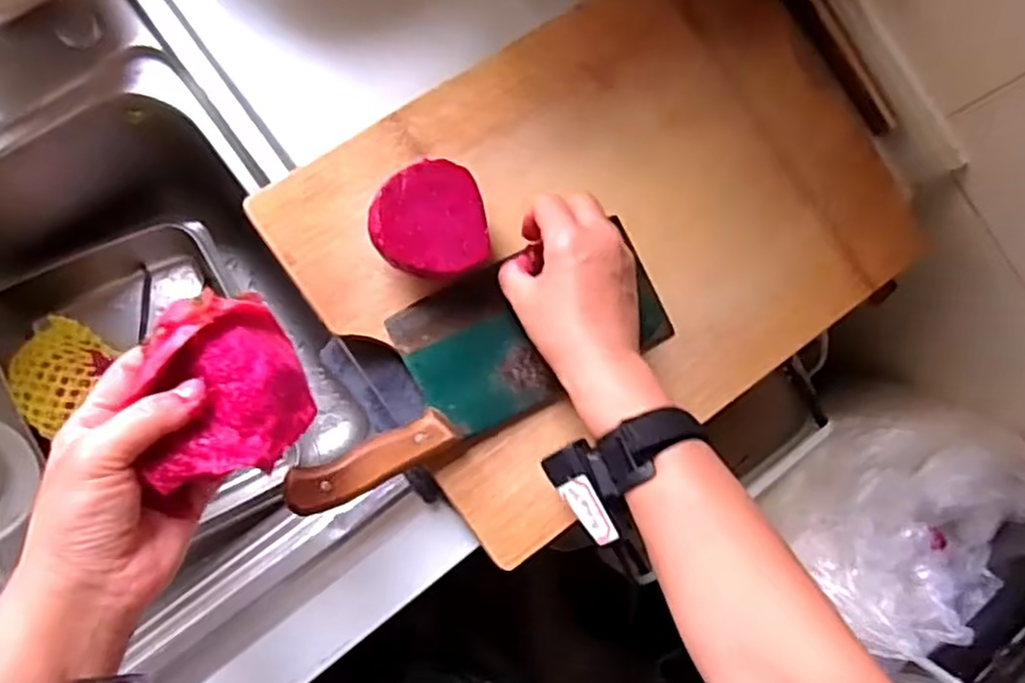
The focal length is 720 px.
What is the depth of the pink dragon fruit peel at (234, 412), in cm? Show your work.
Endpoints: (176, 302), (176, 504)
Physical size ≈ 10.7 cm
Apparent size = 504 - 302 = 202 px
Distance = focal length * physical size / apparent size = 720 * 10.7 / 202 = 38.1 cm
